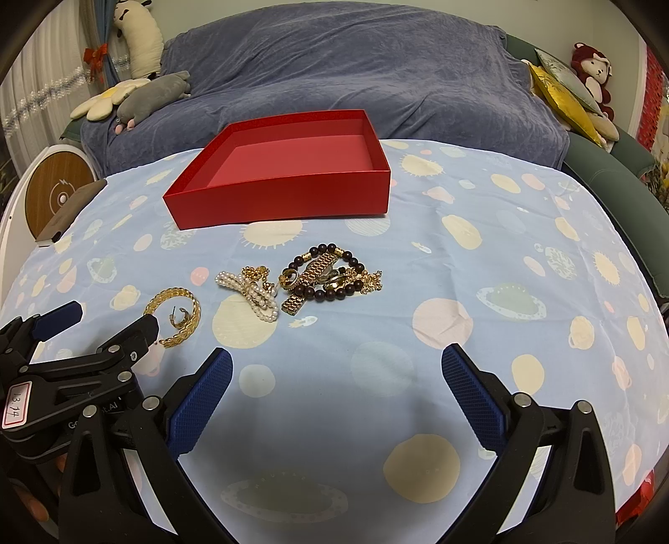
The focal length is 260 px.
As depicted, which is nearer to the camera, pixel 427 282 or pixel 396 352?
pixel 396 352

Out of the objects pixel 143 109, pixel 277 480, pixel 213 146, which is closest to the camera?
pixel 277 480

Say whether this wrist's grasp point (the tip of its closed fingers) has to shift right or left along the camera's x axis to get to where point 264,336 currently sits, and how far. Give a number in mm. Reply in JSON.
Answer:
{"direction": "left", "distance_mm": 52}

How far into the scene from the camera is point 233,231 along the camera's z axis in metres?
0.253

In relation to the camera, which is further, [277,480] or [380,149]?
[380,149]

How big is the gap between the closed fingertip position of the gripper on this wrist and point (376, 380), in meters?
0.049

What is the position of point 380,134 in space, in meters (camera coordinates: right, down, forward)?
(0.148, -0.449, 0.747)

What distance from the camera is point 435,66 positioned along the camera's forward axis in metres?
0.838

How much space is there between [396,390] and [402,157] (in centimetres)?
33.0

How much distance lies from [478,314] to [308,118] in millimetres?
383

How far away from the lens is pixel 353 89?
0.711 m

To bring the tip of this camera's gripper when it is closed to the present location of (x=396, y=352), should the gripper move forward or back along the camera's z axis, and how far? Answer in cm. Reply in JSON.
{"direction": "forward", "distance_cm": 3.7}

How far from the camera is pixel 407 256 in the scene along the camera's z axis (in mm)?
224

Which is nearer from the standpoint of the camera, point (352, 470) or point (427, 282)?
point (352, 470)

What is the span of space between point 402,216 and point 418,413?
191mm

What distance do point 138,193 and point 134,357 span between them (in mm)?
382

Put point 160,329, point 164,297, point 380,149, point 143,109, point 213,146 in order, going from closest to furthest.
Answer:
point 160,329, point 164,297, point 380,149, point 213,146, point 143,109

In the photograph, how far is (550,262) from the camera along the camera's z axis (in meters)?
0.213

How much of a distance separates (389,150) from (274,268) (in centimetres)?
28.2

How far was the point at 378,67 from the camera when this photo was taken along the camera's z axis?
869 millimetres

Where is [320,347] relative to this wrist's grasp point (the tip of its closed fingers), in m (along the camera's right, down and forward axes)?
(-0.011, 0.015, 0.042)

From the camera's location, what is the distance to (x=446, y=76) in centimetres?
82.4

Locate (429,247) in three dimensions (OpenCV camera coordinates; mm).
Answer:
(89, -23, 229)

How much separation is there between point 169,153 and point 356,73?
851 millimetres

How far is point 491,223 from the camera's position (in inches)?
9.94

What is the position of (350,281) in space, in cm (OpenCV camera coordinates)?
(1.2, 0.8, 20.3)

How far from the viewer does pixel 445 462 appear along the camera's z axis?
0.113 m
